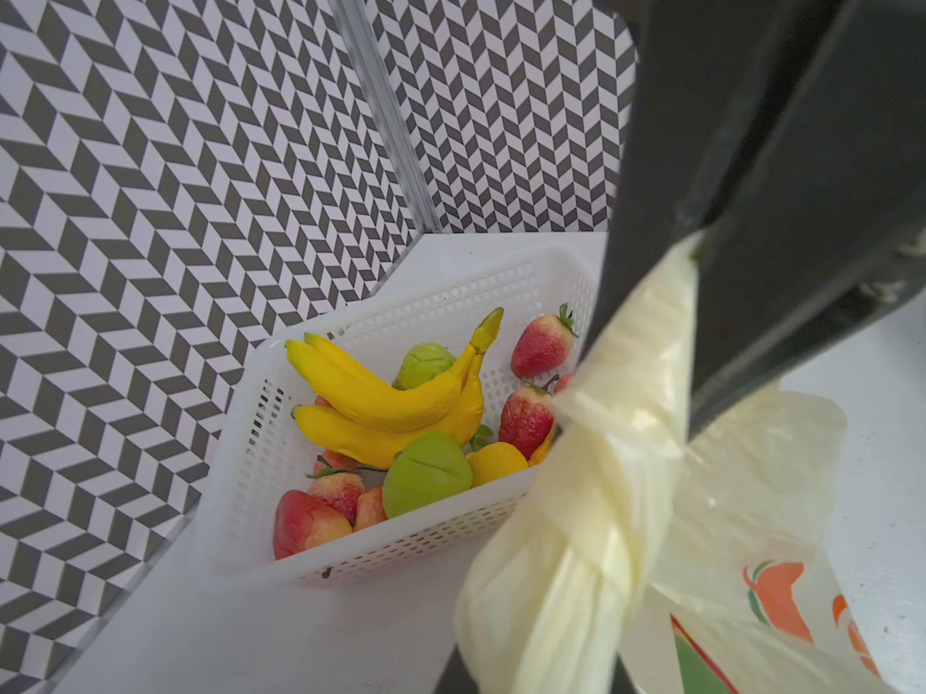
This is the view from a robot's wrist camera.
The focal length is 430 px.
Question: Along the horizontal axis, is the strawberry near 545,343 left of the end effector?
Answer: no

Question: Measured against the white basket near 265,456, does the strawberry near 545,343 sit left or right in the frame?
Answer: right

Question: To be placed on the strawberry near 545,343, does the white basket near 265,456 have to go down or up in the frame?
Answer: up

